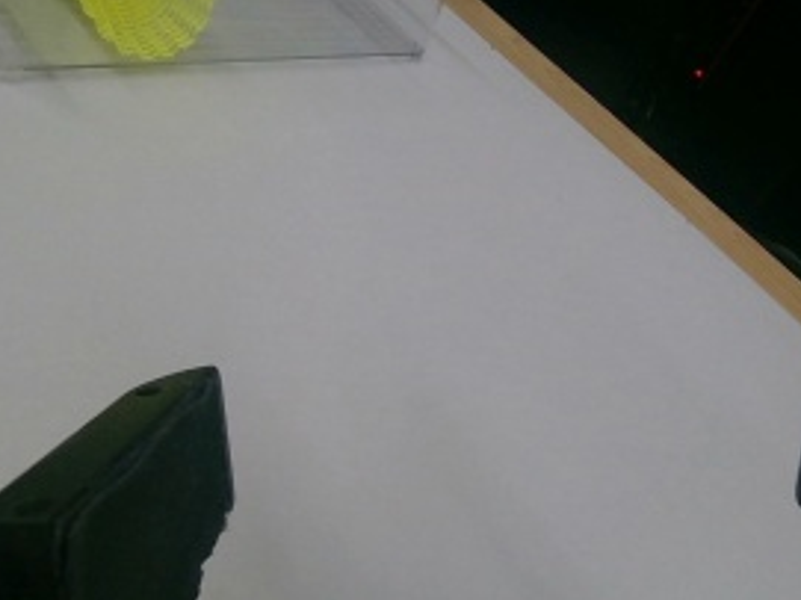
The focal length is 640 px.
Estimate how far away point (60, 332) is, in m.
0.202
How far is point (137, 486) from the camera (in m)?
0.067
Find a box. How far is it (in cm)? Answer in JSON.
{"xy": [28, 31], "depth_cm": 28.8}
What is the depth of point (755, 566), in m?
0.251
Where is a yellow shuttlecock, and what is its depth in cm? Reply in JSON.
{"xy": [149, 25], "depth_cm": 29.0}
